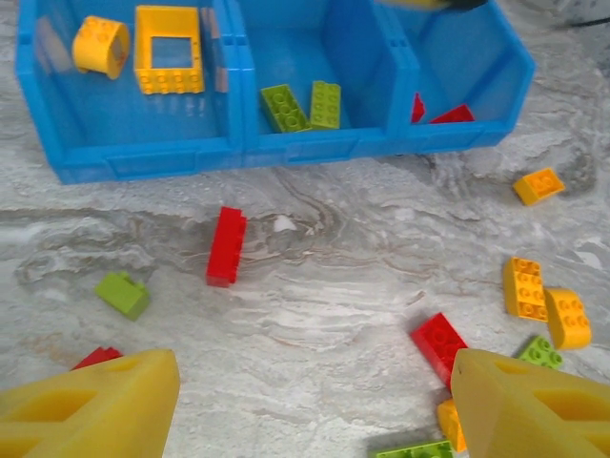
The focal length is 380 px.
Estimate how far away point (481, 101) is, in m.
0.437
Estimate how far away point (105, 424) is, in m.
0.063
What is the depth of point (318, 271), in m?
0.355
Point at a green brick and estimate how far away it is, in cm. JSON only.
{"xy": [284, 114], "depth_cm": 39.4}
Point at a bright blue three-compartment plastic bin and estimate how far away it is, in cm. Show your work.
Location: (102, 131)
Opposite edges: (24, 91), (525, 91)
Apparent span = 525 - 24 = 501 px
Actual span ≈ 44.9 cm
Distance from the camera = focal length · actual span / apparent span = 380 · 44.9 / 501 = 34.1 cm
